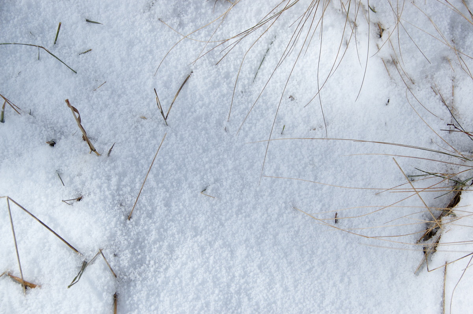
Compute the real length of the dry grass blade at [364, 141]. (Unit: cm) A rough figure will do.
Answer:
My estimate is 26 cm.
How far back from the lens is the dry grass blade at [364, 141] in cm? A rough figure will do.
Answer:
The dry grass blade at [364, 141] sits about 40 cm away.
